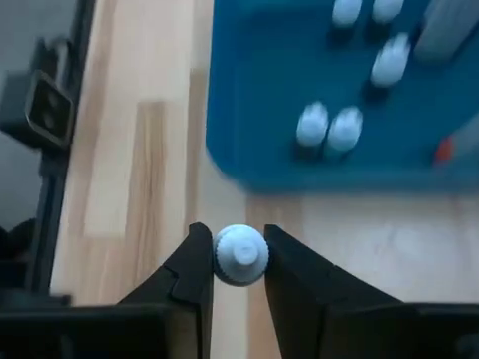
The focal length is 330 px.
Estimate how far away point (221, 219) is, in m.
0.22
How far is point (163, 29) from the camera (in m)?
0.29
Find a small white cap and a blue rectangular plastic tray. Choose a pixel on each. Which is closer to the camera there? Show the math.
Small white cap: at (240, 249), depth ≈ 9.0 cm
Blue rectangular plastic tray: at (278, 69), depth ≈ 25.2 cm
Comparison: 9.0 < 25.2
Closer to the camera: small white cap
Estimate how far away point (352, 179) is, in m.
0.17
